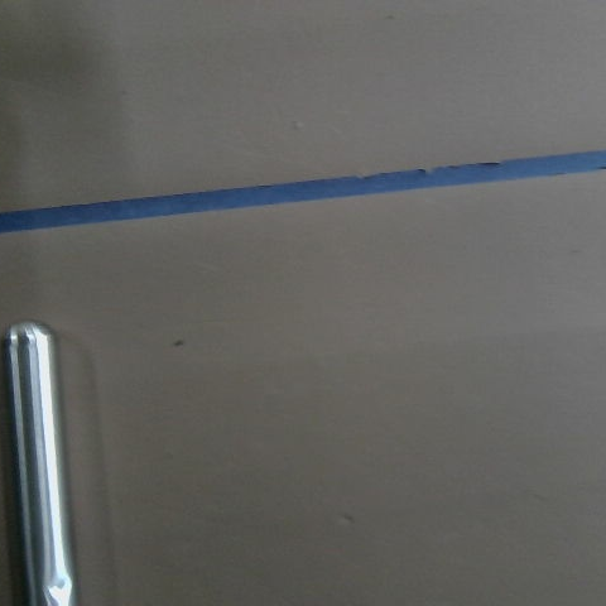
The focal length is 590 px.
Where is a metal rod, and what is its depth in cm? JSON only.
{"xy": [29, 340], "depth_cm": 26.6}
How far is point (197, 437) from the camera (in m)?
0.282
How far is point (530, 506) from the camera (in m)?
0.281
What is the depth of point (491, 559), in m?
0.280
